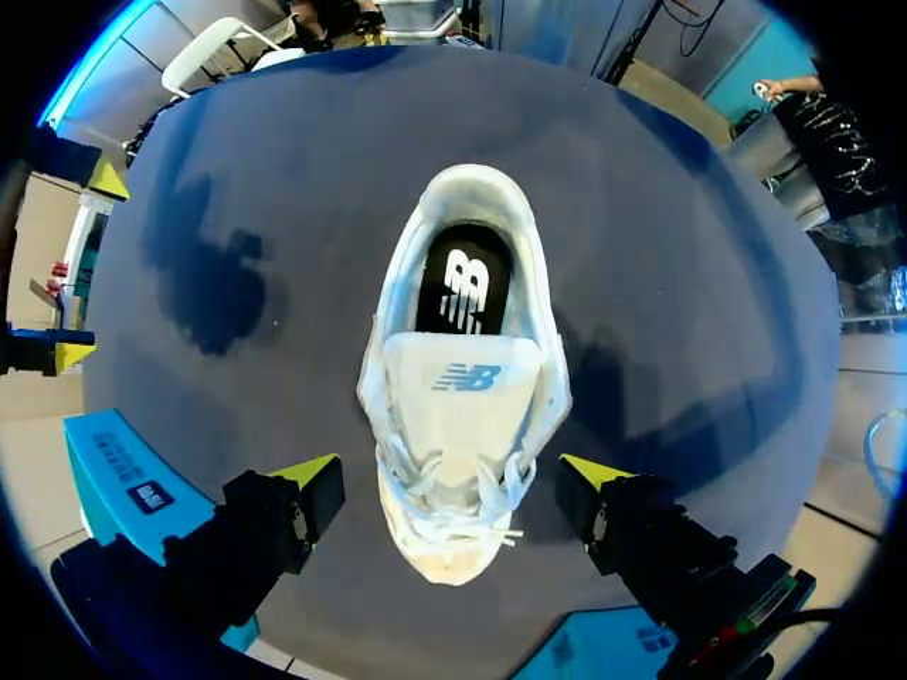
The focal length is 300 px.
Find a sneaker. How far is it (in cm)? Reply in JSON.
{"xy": [461, 427], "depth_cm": 13.6}
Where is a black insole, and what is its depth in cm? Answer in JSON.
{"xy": [466, 291], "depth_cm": 19.3}
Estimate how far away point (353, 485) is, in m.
0.24
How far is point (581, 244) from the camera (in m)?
0.23
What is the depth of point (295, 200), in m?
0.24
